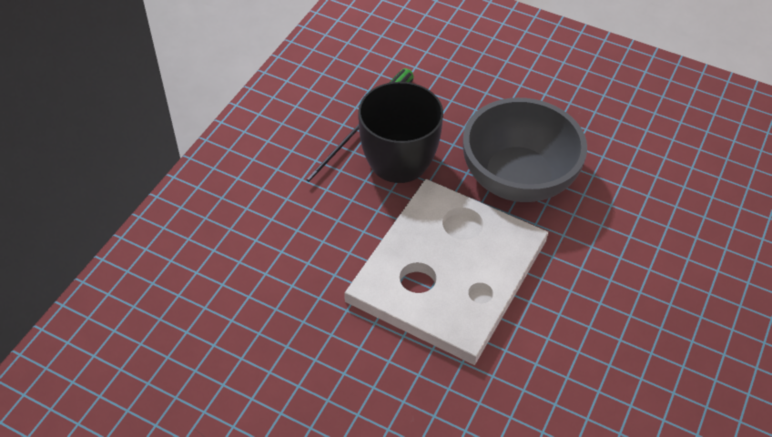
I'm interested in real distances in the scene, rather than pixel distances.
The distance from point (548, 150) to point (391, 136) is 117 mm.
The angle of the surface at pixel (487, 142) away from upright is 42°.
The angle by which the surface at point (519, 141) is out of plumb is 50°.
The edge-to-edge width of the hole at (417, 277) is 25 mm.
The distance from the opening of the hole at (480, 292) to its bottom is 6 mm.
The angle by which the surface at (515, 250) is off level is 0°.
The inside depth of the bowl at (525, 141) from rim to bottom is 31 mm.
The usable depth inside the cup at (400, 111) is 46 mm.
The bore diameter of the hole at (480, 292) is 16 mm.
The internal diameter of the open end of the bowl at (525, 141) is 79 mm.
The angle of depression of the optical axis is 52°.
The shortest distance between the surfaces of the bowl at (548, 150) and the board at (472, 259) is 9 mm.
